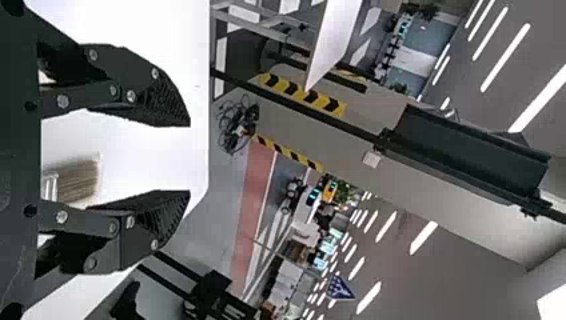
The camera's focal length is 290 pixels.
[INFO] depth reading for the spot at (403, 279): 4.99 metres
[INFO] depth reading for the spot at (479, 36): 7.90 metres
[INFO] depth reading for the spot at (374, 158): 2.48 metres
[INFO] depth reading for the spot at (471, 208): 2.34 metres
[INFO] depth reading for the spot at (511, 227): 2.27 metres
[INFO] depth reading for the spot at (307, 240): 9.76 metres
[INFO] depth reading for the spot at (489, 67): 5.99 metres
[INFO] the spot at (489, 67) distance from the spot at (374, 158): 5.32 metres
